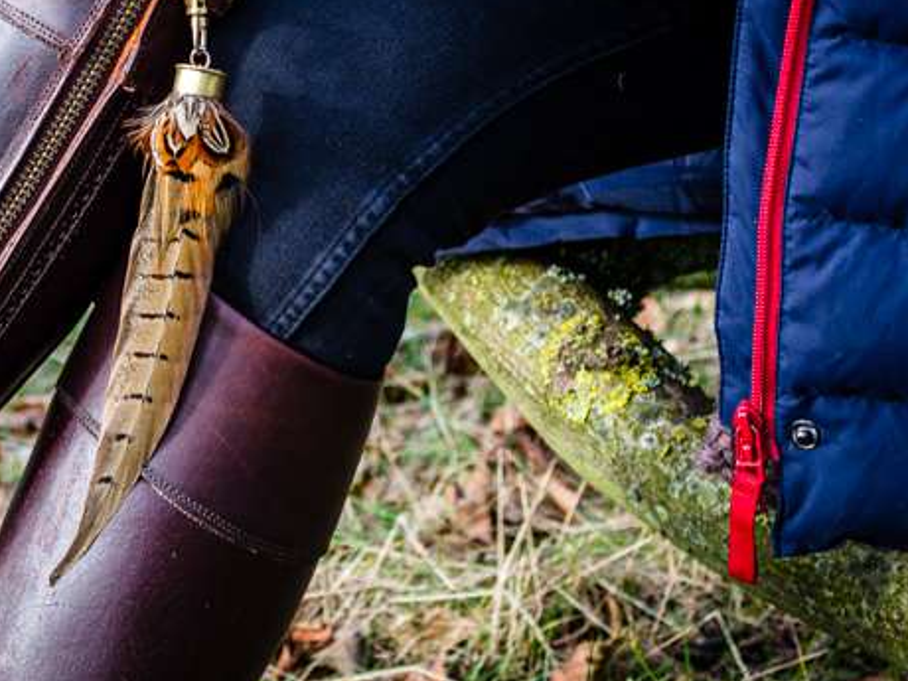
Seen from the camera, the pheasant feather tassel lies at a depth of 872 millimeters.
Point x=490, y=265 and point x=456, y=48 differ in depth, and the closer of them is point x=456, y=48.
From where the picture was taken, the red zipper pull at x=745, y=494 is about 844 millimeters away.
